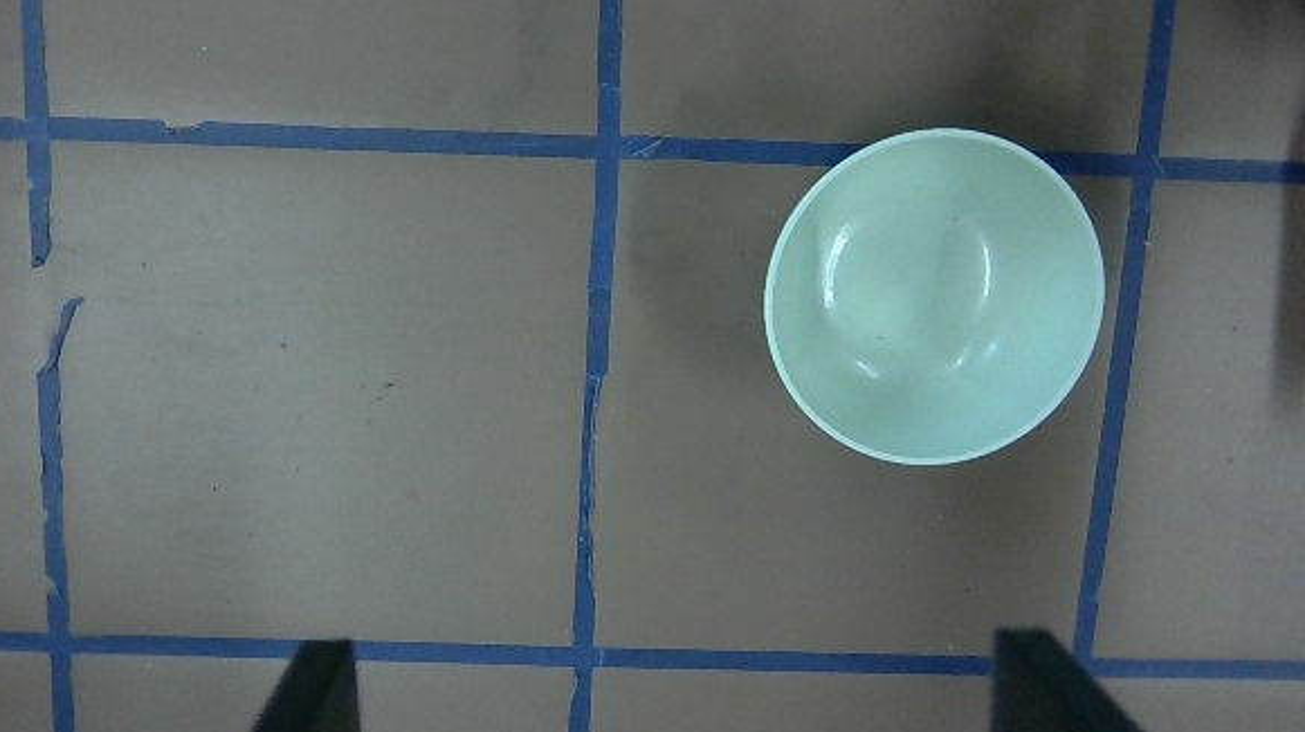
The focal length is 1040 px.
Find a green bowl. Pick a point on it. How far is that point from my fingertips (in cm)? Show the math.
Where the fingertips would meet: at (667, 656), depth ≈ 16.0 cm
Green bowl: at (937, 275), depth ≈ 46.3 cm
Ahead = object depth - fingertip depth = 46.3 - 16.0 = 30.3 cm
Right of the fingertips ≈ 14.2 cm
Down from the fingertips ≈ -6.0 cm
Total distance = √(ahead² + right² + down²) = √(30.3² + 14.2² + (-6.0)²) = 34.0 cm
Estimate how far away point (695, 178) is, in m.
0.46
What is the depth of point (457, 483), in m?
0.48
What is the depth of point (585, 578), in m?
0.49
